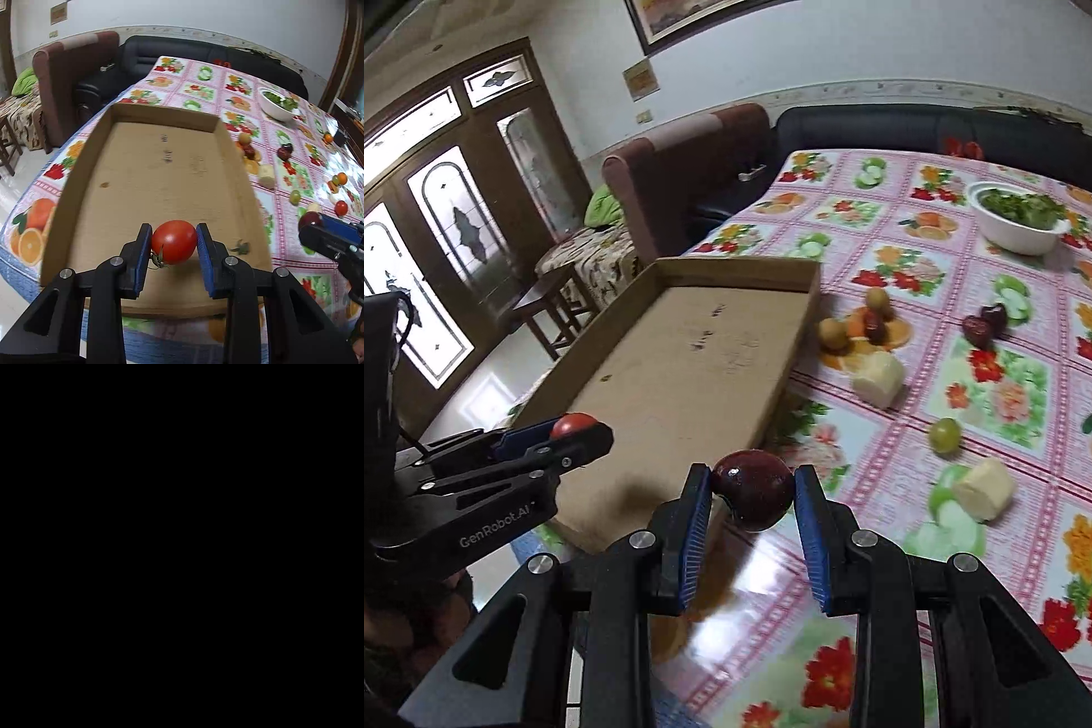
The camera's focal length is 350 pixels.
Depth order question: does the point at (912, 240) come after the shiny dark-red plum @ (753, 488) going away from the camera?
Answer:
Yes.
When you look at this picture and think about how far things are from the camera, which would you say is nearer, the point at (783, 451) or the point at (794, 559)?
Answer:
The point at (794, 559).
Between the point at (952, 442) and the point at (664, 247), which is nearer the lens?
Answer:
The point at (952, 442).
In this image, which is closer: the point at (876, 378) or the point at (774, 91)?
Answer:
The point at (876, 378).
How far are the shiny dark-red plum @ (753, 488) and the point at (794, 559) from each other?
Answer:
93 millimeters.
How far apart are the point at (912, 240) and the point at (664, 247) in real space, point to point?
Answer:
1254 millimeters.
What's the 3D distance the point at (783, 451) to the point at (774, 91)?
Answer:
2054 millimeters.
